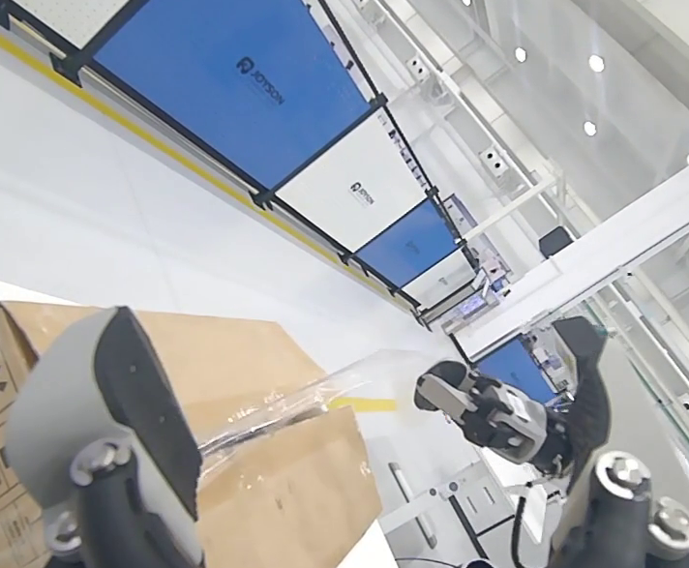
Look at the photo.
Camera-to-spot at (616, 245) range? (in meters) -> 6.89 m
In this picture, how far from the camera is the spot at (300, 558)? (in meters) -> 0.32 m
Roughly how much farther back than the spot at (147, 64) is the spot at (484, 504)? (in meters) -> 0.60 m
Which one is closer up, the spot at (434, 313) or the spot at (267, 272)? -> the spot at (267, 272)
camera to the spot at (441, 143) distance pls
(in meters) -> 8.11 m
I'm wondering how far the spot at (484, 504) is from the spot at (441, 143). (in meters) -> 6.52 m
